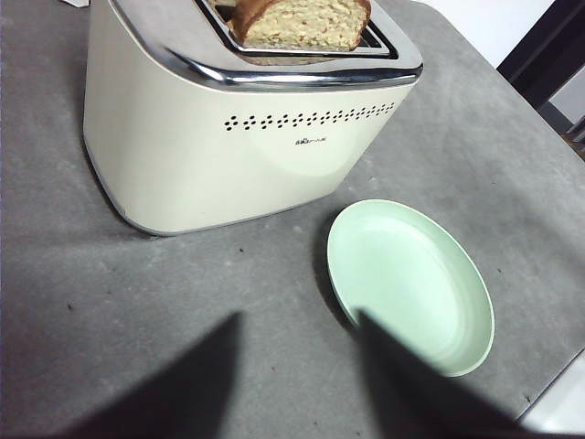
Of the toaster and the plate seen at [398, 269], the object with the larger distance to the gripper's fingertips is the plate.
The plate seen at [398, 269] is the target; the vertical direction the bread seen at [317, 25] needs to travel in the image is down.
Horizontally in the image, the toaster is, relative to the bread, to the left.
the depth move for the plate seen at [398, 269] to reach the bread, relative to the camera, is closer
